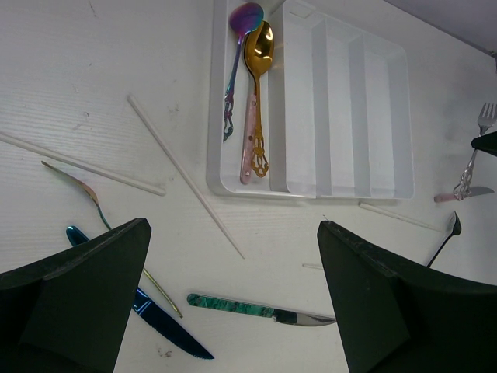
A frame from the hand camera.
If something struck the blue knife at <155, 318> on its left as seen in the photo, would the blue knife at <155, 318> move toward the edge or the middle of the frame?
the middle
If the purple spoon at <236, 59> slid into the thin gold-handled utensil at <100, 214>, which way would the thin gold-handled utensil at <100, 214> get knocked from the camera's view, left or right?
left
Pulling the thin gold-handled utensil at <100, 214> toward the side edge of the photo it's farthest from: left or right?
right
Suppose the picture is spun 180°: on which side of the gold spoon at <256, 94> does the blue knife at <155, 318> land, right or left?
right
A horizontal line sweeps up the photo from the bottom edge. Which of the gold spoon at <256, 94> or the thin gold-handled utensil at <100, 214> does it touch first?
the thin gold-handled utensil
